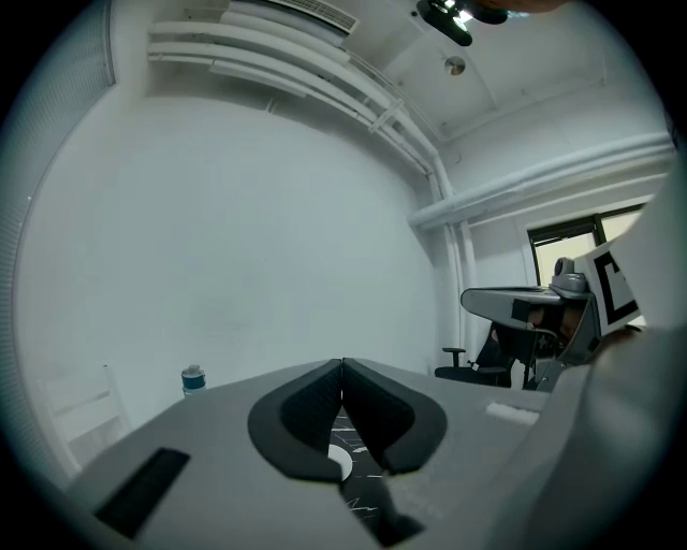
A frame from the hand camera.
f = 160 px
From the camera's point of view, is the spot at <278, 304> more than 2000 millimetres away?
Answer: nope
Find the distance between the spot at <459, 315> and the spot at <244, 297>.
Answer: 189.5 centimetres
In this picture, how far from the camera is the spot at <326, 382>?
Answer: 8.4 centimetres
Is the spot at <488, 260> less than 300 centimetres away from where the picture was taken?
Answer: yep
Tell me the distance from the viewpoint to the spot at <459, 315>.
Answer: 145.3 centimetres
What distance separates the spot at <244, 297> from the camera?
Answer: 73.3 centimetres
